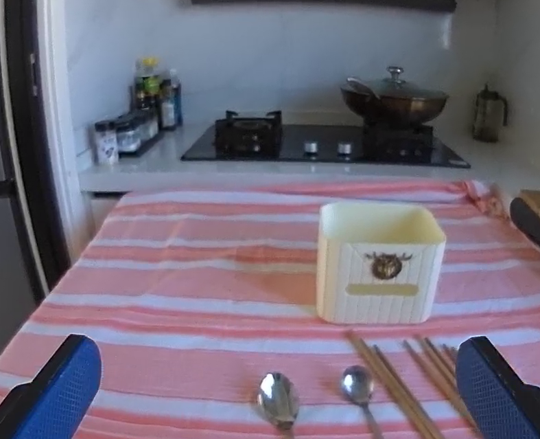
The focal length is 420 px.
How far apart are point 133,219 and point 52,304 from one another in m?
0.315

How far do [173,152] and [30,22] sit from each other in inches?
20.83

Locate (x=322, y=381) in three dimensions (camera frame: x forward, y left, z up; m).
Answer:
(0.461, -0.060, -0.186)

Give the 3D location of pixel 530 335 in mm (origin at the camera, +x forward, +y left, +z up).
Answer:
(498, -364, -163)

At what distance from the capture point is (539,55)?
3.262 ft

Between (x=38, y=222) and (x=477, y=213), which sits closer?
(x=477, y=213)

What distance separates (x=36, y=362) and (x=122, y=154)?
736mm

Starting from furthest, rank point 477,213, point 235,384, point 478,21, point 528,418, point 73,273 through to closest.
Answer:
point 478,21 > point 477,213 > point 73,273 > point 235,384 > point 528,418

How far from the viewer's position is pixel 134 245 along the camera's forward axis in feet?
2.502

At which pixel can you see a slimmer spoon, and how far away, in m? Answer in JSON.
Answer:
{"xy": [374, 429], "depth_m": 0.391}

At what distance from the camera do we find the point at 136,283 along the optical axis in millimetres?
645

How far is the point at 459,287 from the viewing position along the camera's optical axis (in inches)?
24.42

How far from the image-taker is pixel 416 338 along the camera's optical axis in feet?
1.702

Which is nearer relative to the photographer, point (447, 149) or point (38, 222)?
point (38, 222)

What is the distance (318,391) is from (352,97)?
88.0cm

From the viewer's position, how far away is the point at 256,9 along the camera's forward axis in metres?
1.338

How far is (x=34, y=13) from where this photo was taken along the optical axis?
0.763 metres

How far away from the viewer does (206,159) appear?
106.5 cm

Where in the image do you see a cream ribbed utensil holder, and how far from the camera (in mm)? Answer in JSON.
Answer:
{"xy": [380, 262], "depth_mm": 510}
